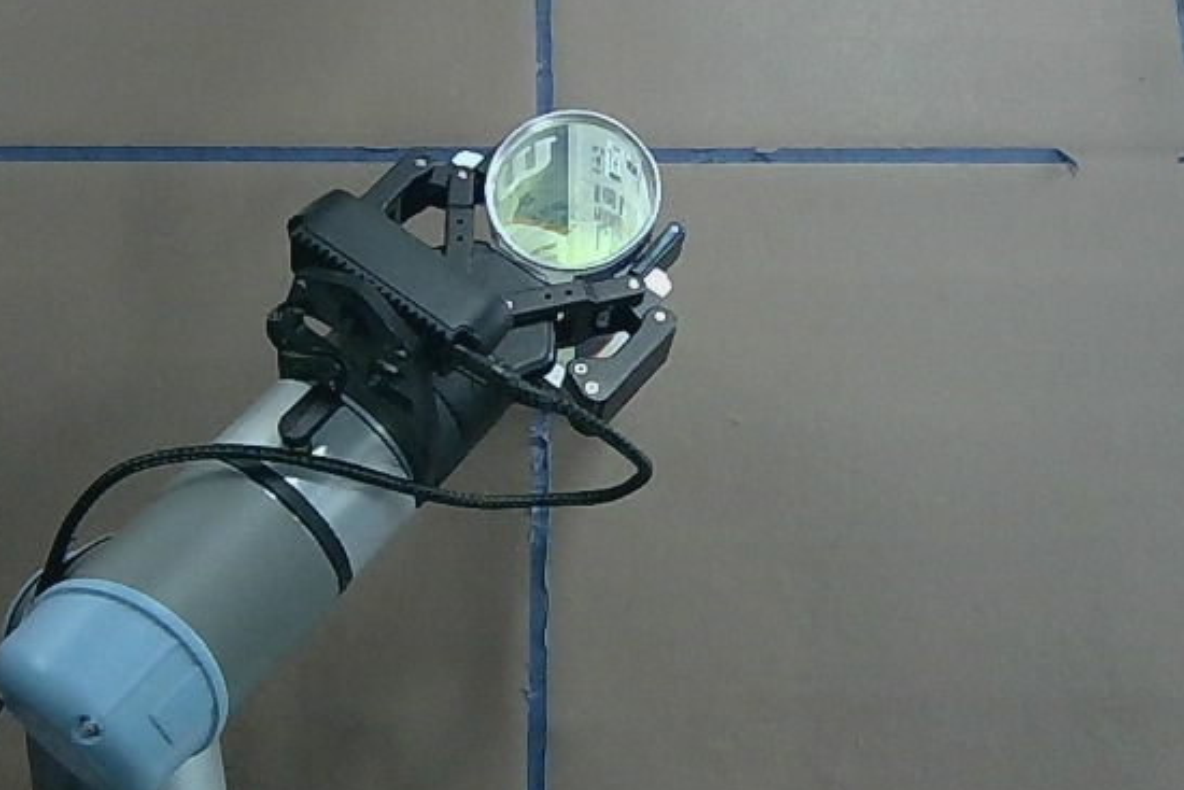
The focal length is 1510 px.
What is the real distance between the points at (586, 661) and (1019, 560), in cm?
24.1
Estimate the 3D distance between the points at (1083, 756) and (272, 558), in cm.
46.8
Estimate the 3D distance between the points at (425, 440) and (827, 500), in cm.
31.5
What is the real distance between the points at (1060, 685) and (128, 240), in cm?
57.5
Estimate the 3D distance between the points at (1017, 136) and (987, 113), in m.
0.02
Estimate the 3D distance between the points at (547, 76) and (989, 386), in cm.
32.1
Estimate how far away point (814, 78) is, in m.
0.92
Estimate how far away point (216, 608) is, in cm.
51.6
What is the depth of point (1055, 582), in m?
0.81
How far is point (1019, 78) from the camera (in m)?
0.92
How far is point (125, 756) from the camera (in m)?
0.50
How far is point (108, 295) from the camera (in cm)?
86.3
